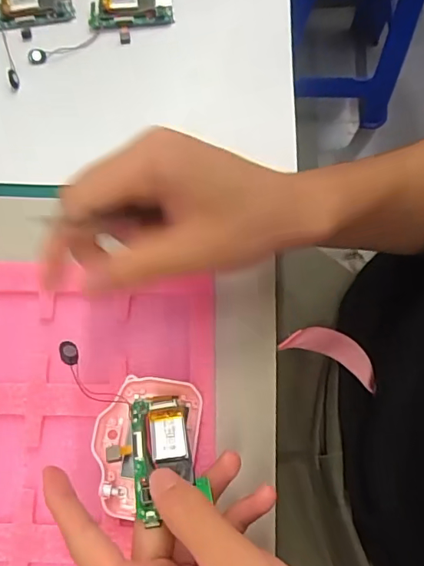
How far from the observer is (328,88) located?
4.071 ft

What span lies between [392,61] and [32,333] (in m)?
1.22

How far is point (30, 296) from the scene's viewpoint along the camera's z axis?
31.7 centimetres

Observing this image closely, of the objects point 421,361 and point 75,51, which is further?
point 75,51

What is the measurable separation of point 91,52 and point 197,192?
0.870 ft

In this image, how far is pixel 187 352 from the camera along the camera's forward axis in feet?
1.03

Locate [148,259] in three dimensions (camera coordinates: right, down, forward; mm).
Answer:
(-33, -11, 240)

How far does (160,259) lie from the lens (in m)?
0.24

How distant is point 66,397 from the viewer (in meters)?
0.29

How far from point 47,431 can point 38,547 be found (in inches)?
2.69

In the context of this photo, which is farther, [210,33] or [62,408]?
[210,33]

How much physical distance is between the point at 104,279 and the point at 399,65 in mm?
1250

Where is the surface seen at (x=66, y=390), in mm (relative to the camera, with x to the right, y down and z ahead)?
(-95, 70, 288)

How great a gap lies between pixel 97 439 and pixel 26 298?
0.12 meters

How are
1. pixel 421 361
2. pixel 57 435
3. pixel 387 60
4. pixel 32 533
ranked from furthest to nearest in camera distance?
pixel 387 60
pixel 421 361
pixel 57 435
pixel 32 533

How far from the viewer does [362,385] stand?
0.39 meters

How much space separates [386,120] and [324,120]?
15.7 cm

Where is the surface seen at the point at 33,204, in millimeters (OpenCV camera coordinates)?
(-140, -60, 361)

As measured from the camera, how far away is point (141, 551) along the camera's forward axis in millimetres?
208

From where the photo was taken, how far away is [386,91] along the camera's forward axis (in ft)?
4.32

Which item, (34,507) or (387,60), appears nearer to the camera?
(34,507)

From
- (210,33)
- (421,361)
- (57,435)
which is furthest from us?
(210,33)

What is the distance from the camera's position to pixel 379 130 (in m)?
1.36
